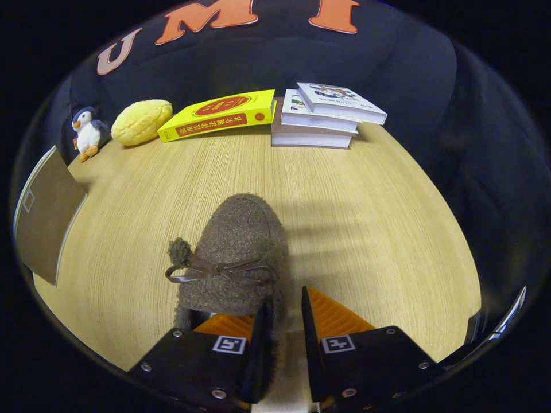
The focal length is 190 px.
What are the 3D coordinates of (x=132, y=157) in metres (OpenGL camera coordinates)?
(-0.344, 0.139, -0.341)

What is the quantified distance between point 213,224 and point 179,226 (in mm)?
90

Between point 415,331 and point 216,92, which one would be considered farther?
point 216,92

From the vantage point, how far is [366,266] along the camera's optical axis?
17.2 centimetres

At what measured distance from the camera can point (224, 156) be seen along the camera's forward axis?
1.094 ft

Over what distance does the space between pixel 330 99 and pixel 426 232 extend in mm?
340

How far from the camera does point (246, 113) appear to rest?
332mm

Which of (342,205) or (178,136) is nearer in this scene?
(342,205)

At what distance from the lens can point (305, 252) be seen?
190 mm

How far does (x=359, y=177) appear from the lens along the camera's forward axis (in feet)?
0.946

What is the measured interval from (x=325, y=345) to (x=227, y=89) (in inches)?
27.98

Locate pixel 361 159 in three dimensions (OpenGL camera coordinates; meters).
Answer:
(0.167, 0.109, -0.334)

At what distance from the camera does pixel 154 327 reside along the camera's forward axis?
0.119 m

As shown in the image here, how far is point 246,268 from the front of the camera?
0.404 ft

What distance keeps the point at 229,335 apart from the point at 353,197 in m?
0.242

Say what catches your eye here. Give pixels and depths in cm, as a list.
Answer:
- wooden table (360, 229): 20.9 cm
- small bow (220, 271): 11.9 cm
- fuzzy brown shoe (234, 252): 13.4 cm

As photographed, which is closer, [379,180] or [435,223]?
[435,223]

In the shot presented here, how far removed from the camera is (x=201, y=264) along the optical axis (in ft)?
0.403
